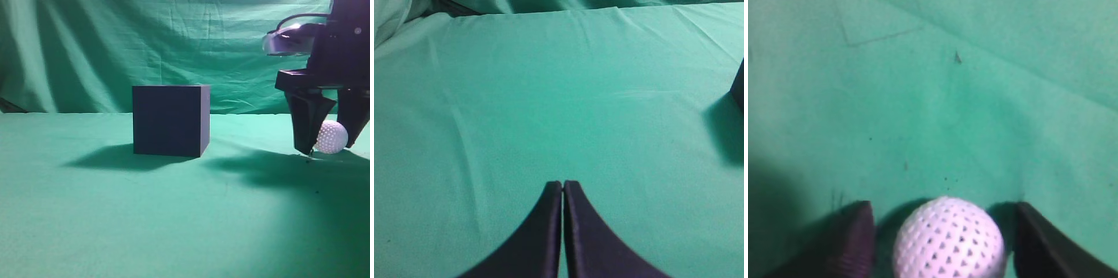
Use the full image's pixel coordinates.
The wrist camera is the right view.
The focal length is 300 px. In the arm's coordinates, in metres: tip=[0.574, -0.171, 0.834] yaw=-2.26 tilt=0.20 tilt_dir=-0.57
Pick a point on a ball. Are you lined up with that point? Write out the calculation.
Ball: pixel (949, 249)
Spot straight below the gripper: (941, 198)
Gap right in the picture ≈ 0.002 m
Gap up in the picture ≈ -0.006 m
Picture right, in the arm's axes = (cos(yaw), sin(yaw)) = (cos(-2.26), sin(-2.26)) = (-0.636, -0.772)
Picture up, in the arm's axes = (-sin(yaw), cos(yaw)) = (0.772, -0.636)
Move = gap right * picture right + gap up * picture up = 0.002 * (-0.636, -0.772) + (-0.006) * (0.772, -0.636) = (-0.006, 0.002) m
Target = tip + move = (0.574, -0.171) + (-0.006, 0.002) = (0.568, -0.169) m
Length of the move = sqrt((-0.006)^2 + 0.002^2) = 0.006 m
Lined up (within 0.02 m)? 0.006 < 0.02, so yes
